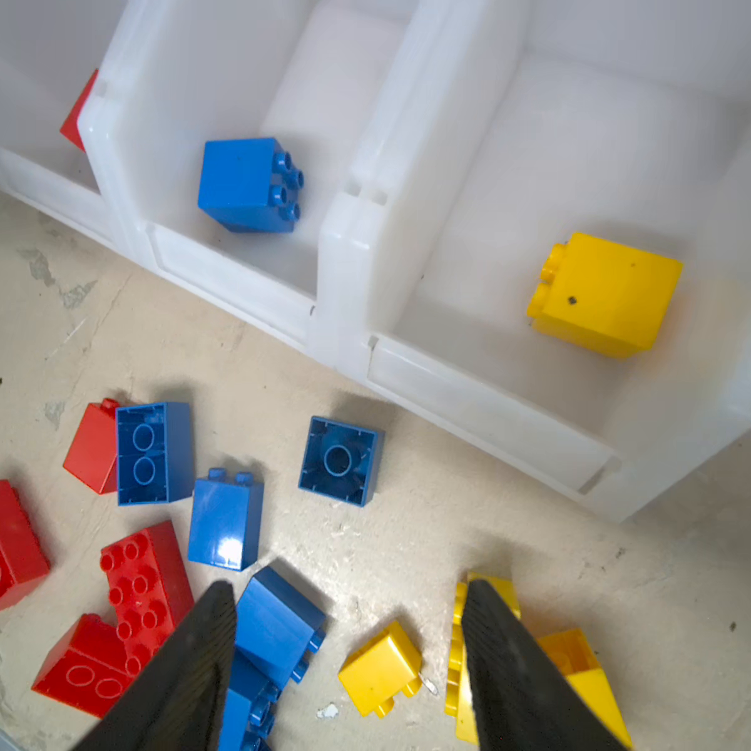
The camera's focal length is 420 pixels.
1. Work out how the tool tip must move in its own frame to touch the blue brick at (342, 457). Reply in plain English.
In the gripper frame, the offset from the fingertips to the blue brick at (342, 457) is 2 millimetres to the left, 38 millimetres down and 101 millimetres forward.
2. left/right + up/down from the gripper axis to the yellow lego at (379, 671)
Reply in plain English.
It's 14 millimetres to the right and 105 millimetres down in the gripper's frame.
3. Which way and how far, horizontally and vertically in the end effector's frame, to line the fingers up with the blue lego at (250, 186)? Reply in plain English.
The sideways and vertical offset from the gripper's axis to the blue lego at (250, 186) is 45 millimetres to the left and 70 millimetres up.
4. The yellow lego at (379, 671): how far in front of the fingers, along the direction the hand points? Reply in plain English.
That'd be 47 millimetres.
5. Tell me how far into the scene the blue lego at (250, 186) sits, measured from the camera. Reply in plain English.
About 201 millimetres.
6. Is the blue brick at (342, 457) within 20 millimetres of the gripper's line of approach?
no
